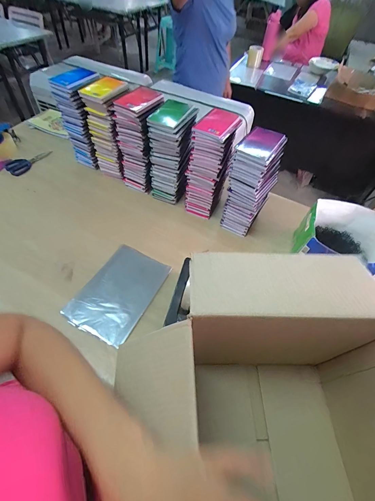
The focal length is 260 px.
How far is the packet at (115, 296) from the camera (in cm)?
69.9
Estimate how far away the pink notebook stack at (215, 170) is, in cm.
84.9
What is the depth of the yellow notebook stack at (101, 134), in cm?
92.7
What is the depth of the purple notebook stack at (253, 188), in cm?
76.8
